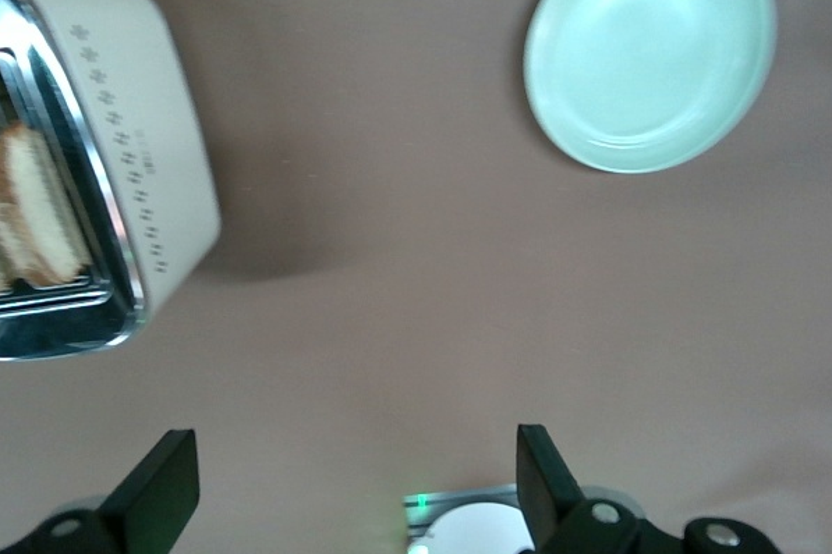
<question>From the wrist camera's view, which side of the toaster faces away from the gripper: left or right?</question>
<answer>left</answer>
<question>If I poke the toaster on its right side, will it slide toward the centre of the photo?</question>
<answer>no</answer>
